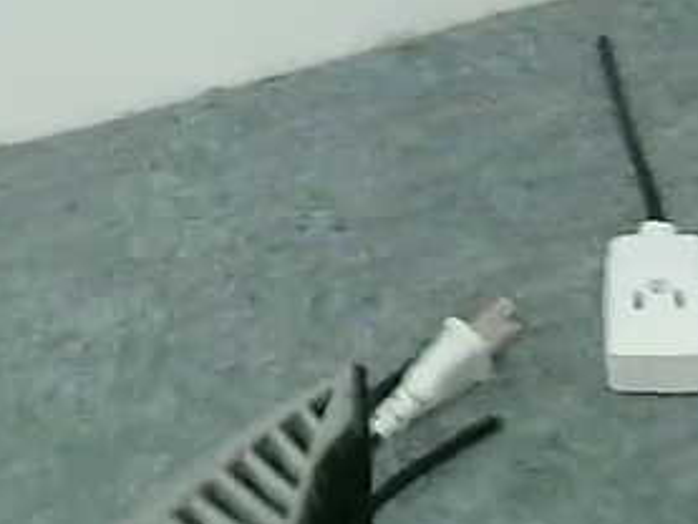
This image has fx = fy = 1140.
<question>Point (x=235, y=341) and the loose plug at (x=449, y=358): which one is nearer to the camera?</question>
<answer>the loose plug at (x=449, y=358)</answer>
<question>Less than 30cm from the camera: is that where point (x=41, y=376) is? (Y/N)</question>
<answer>N</answer>
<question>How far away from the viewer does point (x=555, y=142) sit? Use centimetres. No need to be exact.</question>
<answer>about 41cm</answer>
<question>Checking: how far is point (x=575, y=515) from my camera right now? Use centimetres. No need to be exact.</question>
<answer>about 30cm</answer>
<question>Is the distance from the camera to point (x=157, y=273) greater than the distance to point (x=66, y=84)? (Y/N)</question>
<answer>N</answer>
